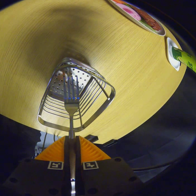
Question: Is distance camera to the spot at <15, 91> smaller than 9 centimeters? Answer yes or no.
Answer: no

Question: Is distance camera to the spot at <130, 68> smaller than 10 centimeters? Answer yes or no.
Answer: no

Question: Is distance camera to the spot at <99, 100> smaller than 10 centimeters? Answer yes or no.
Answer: no

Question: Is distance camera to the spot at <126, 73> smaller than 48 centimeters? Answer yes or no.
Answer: yes

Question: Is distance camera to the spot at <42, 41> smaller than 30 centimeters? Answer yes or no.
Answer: yes

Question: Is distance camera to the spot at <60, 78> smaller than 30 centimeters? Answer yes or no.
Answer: yes

